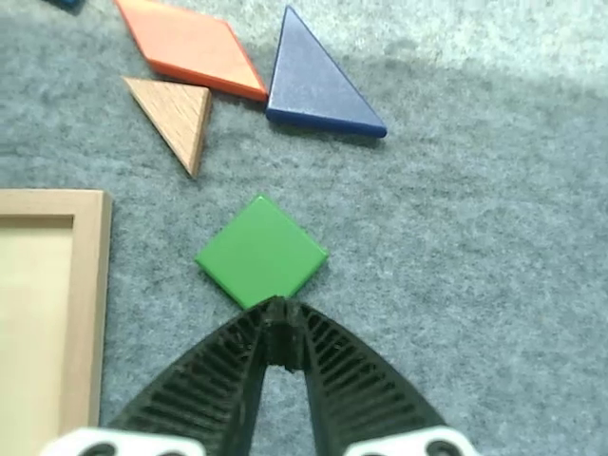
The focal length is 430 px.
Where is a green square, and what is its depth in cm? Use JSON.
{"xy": [261, 251], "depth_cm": 15.7}
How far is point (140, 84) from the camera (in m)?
0.17
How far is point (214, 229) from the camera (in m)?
0.17
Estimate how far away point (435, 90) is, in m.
0.18
